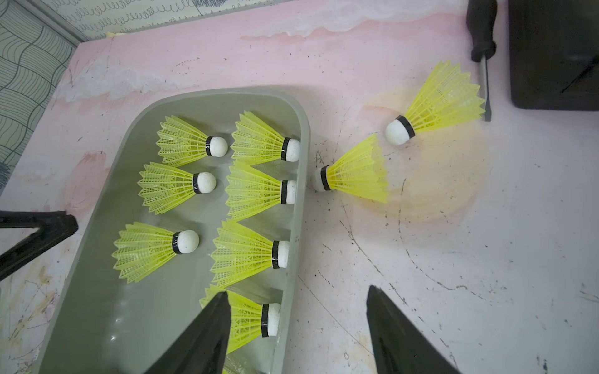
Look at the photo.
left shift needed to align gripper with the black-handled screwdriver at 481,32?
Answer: Nope
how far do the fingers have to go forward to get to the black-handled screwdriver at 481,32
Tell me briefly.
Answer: Roughly 21.4 cm ahead of the tips.
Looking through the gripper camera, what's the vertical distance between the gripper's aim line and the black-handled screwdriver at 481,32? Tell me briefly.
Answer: Target offset 12.3 cm up.
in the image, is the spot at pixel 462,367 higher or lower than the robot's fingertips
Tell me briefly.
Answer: The spot at pixel 462,367 is lower in the image.
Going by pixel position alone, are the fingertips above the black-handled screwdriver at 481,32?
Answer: Nope.
